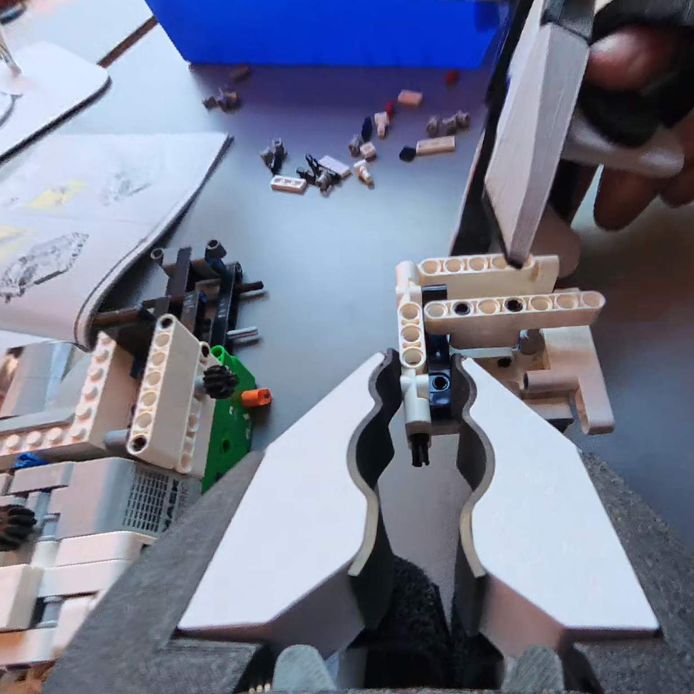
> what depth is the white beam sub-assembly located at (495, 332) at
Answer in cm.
Somewhere near 14.0 cm.
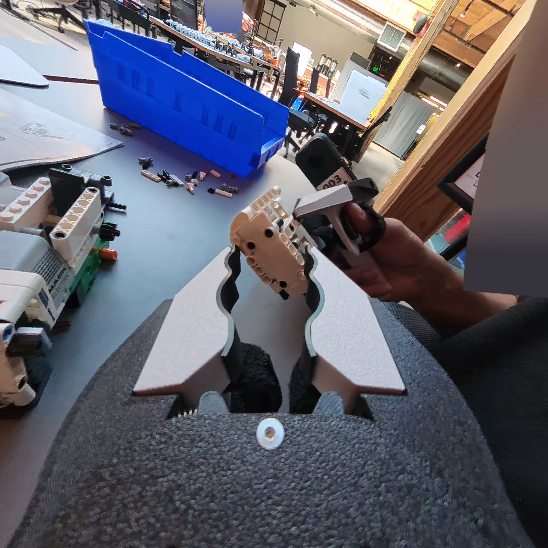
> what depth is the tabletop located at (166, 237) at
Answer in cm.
Somewhere near 24.1 cm.
